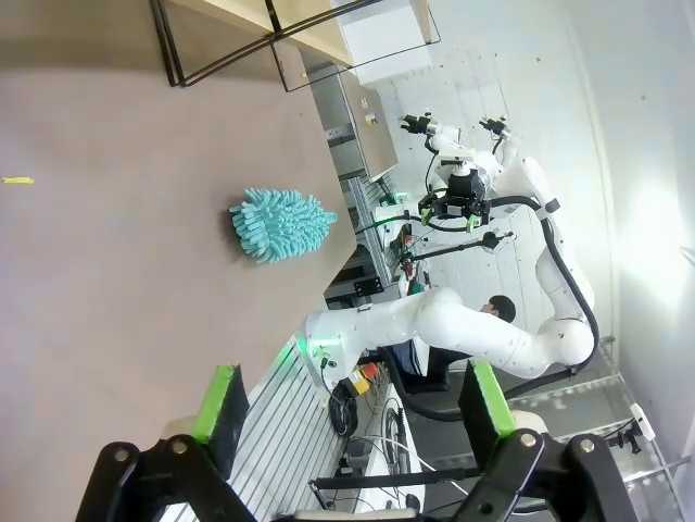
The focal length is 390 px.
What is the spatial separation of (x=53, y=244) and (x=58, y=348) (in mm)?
87

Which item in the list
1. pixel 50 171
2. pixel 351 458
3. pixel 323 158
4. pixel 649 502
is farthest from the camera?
pixel 649 502

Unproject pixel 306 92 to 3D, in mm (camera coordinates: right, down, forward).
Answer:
(-105, -452, 956)

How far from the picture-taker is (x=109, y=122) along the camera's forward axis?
0.342 m

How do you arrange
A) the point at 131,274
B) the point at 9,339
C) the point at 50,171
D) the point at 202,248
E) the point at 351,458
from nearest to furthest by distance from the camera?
the point at 9,339 → the point at 50,171 → the point at 131,274 → the point at 202,248 → the point at 351,458

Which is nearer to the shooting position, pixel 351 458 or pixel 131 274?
pixel 131 274

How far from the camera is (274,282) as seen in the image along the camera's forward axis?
0.617 meters

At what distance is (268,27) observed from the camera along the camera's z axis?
0.387m

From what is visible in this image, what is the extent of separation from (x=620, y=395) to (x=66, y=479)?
421.1 centimetres

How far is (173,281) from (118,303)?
0.084m

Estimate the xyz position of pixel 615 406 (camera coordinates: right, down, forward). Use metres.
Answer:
(2.560, 1.330, 2.987)

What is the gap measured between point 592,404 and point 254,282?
3783 millimetres

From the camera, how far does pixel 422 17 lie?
1.749 ft

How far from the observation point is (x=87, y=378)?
273 mm

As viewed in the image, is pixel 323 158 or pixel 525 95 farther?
pixel 525 95

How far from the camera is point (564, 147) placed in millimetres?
3135

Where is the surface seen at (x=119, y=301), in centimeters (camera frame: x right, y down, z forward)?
(-21.4, 3.3, 32.8)

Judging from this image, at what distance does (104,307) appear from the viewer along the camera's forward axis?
310mm

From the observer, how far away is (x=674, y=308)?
2295 mm

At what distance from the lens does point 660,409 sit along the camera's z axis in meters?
2.547

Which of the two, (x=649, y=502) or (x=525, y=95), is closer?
(x=649, y=502)

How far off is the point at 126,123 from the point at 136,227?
120 millimetres

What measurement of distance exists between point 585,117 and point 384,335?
3270 mm
